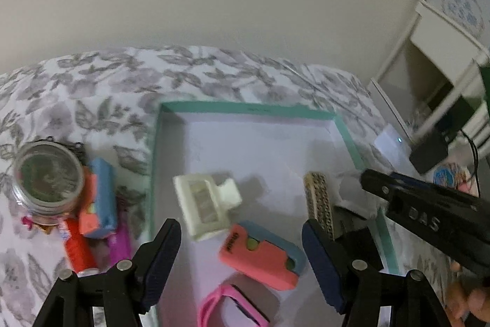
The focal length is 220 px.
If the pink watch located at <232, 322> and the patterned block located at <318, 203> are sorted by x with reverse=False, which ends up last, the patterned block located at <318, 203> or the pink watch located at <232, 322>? the patterned block
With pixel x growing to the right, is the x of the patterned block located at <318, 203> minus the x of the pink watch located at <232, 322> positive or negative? positive
